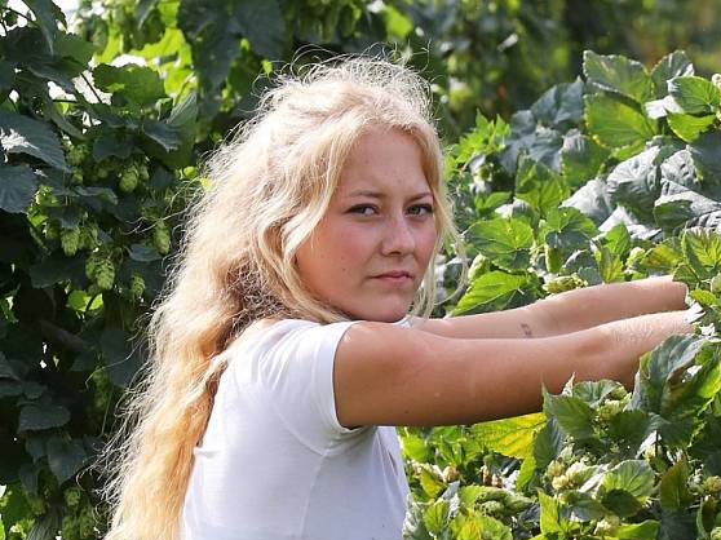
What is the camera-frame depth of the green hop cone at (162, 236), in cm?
505.2
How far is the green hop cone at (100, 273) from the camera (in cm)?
500.1
